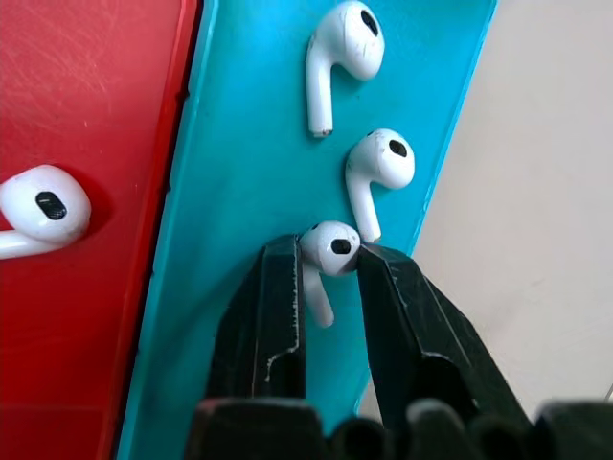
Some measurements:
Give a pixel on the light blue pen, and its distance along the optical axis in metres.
I can't spot any light blue pen.
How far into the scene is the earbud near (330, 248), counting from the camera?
0.092 meters.
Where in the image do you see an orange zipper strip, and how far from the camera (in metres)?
There isn't an orange zipper strip in this view.
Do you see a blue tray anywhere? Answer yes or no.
yes
